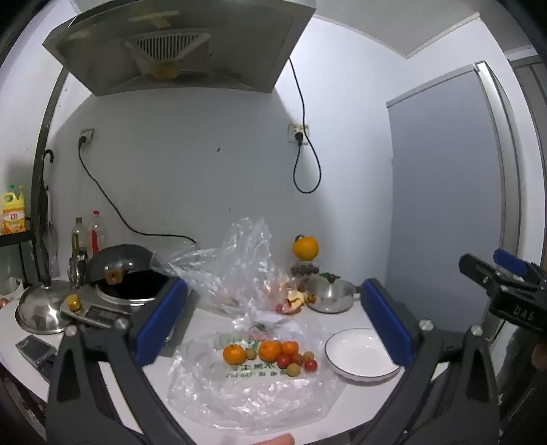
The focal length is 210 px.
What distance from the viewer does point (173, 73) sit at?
0.56 m

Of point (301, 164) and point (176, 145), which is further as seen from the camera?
point (301, 164)

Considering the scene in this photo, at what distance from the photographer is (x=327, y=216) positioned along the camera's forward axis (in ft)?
2.92

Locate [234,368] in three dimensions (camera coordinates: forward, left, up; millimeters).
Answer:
(325, 72, -282)

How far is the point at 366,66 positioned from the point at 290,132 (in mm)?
769

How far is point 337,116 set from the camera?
884 mm

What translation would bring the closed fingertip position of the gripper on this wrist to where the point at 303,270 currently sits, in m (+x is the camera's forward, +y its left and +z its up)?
(0.626, -0.116, -0.147)

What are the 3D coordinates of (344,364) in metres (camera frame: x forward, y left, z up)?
(0.324, -0.143, -0.283)

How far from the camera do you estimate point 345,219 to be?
0.91 m

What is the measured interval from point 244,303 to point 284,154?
598mm

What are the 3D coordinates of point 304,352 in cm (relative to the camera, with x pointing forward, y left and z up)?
(37.2, -6.7, -27.2)

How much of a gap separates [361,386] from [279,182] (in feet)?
2.43

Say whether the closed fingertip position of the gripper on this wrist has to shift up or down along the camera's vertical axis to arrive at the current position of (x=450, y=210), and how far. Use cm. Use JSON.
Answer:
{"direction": "up", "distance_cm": 7.0}

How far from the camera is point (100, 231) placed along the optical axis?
2.039 ft

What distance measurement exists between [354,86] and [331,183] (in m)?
0.60

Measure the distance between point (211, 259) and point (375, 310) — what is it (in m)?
0.60

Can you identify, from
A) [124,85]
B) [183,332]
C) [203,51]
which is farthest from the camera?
[124,85]

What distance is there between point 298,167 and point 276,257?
0.38 metres

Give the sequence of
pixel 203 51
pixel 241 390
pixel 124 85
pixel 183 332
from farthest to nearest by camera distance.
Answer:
pixel 124 85
pixel 203 51
pixel 183 332
pixel 241 390

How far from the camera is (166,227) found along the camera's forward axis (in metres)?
0.74

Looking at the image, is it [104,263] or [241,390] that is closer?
[241,390]

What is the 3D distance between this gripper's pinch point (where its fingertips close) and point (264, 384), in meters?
0.29

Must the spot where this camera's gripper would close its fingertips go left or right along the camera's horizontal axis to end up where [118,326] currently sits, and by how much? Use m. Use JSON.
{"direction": "left", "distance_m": 0.063}

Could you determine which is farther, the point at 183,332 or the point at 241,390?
the point at 183,332

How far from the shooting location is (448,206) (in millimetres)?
491

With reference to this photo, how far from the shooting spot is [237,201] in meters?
0.80

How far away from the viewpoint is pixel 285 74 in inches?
32.18
